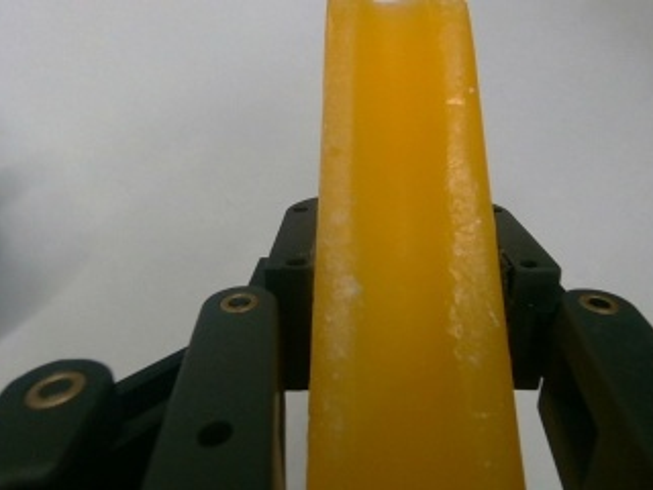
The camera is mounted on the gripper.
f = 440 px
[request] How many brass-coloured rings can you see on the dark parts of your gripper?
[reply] I can see three brass-coloured rings.
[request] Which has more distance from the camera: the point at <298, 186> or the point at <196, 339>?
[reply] The point at <298, 186>.
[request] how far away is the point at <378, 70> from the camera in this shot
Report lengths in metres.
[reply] About 0.091 meters.
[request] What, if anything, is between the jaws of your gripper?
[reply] A long yellow-orange object with whitish scuffs along its edges is between the jaws.
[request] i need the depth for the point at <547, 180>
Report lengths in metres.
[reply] About 0.242 meters.
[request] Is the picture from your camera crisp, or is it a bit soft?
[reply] The picture is a bit soft and grainy, with fairly dim, greyish lighting.
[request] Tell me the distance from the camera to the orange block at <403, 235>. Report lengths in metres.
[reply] About 0.078 meters.
